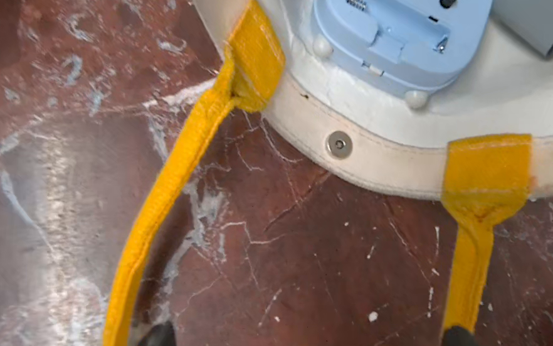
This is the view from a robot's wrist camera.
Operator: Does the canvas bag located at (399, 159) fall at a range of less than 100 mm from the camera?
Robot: nope
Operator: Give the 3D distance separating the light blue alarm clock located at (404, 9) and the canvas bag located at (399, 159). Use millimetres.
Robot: 75
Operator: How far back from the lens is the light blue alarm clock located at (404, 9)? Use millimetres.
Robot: 207
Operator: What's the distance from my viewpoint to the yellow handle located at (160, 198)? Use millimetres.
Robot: 189
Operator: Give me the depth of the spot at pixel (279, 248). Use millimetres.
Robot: 225
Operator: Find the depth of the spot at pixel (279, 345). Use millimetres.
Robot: 218
